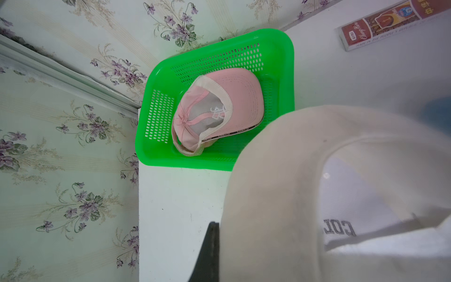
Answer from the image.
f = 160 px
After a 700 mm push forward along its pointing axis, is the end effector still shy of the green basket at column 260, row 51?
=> No.
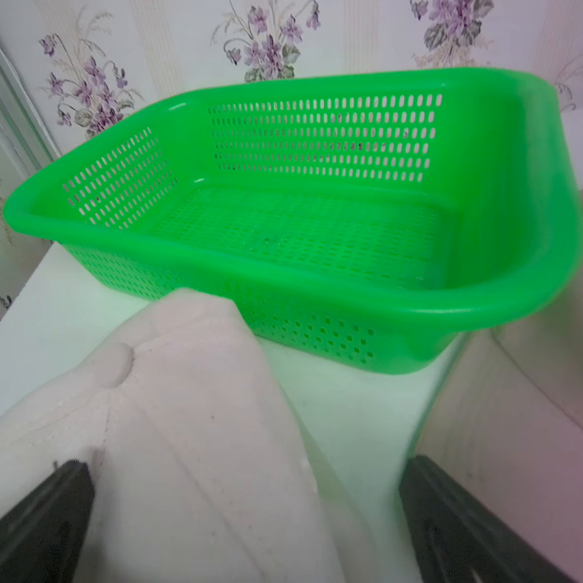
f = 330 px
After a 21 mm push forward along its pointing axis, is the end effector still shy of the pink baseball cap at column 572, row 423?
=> Yes.
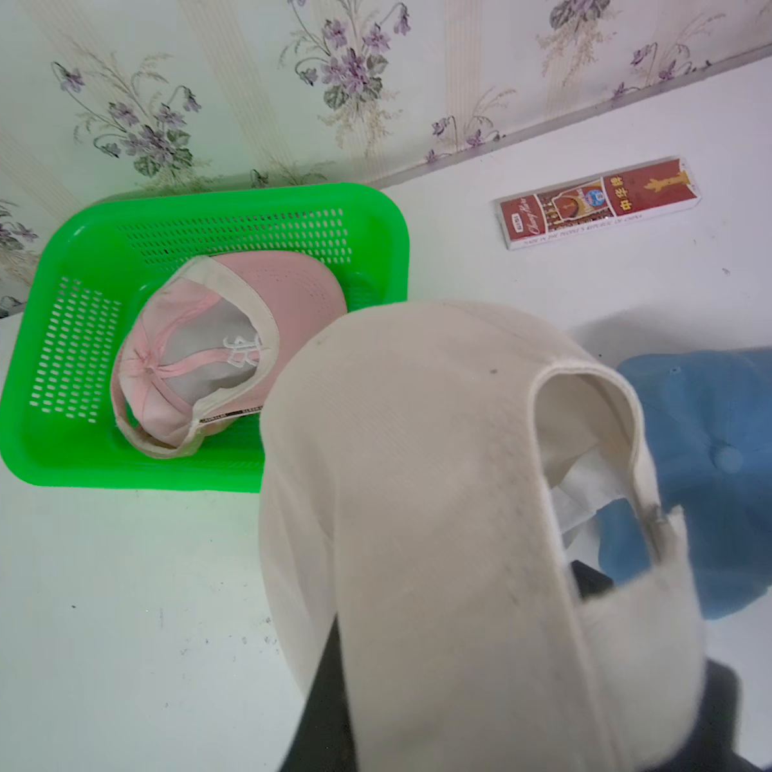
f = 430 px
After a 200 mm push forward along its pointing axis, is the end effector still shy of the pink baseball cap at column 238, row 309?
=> Yes.
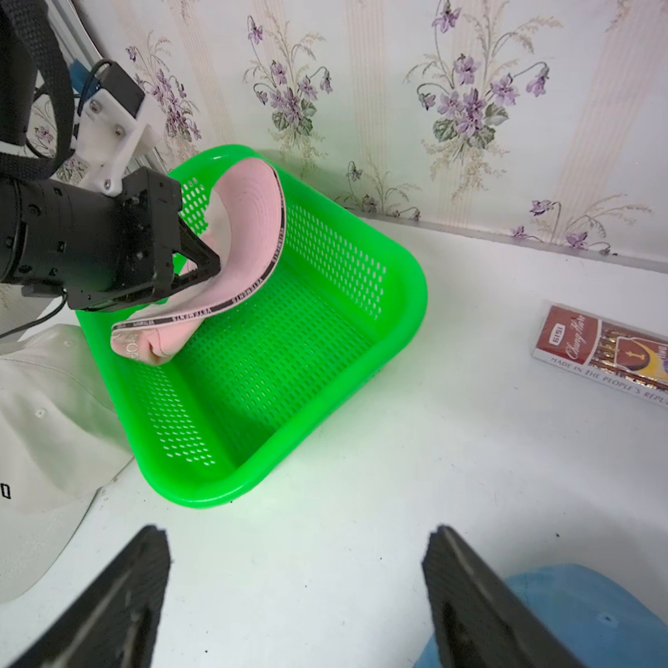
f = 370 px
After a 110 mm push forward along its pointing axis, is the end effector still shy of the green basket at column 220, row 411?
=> Yes.
